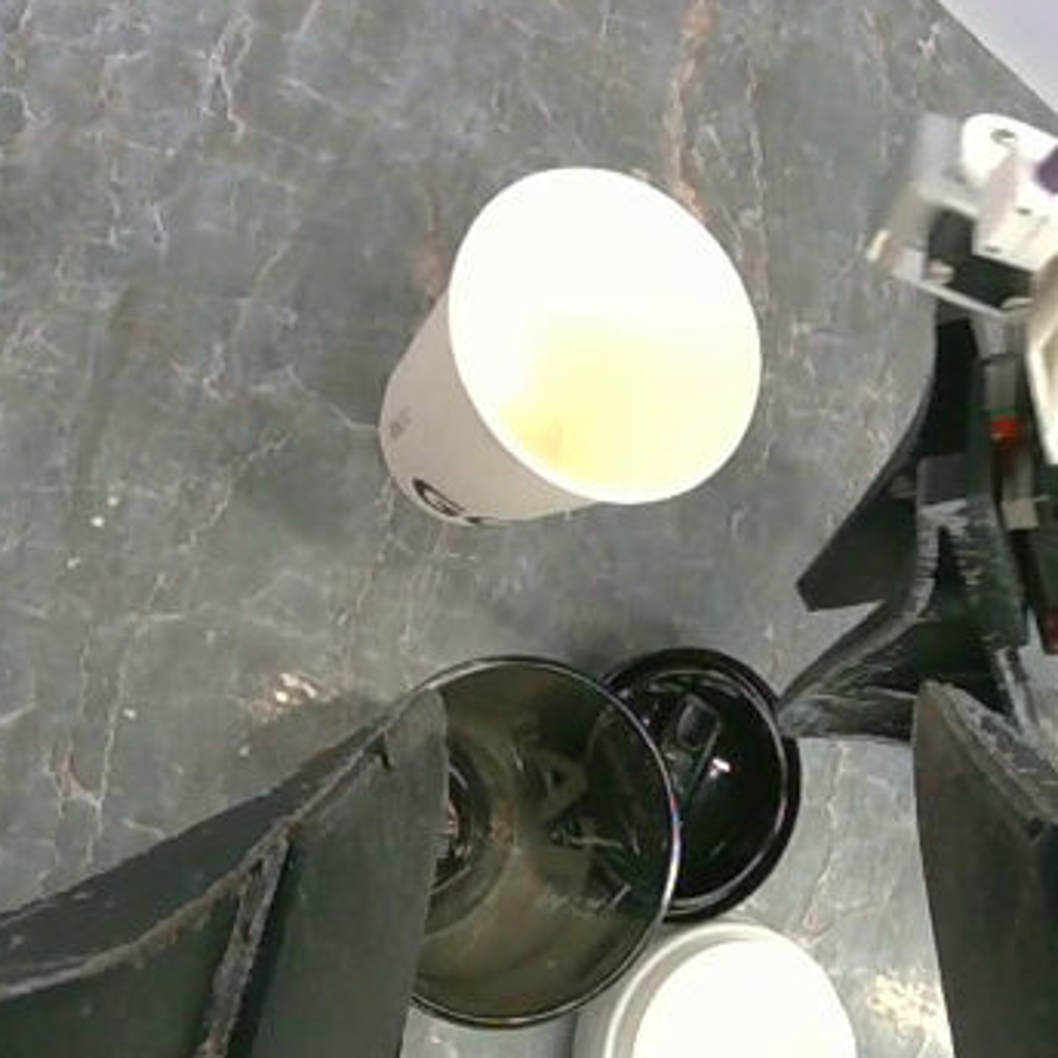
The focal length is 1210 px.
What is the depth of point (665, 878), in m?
0.319
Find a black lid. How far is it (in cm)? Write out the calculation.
Location: (708, 711)
Opposite edges: (686, 651), (746, 895)
Size in the image = sqrt((746 - 686)**2 + (895 - 651)**2) = 251 px
Physical size ~ 8.5 cm
Distance = focal length * physical size / size in the image = 1210 * 8.5 / 251 = 41.0 cm
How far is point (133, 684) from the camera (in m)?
0.341
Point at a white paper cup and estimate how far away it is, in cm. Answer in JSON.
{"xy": [579, 373], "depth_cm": 38.6}
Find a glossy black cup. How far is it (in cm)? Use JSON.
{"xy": [558, 850], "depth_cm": 35.3}
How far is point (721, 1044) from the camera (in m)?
0.376
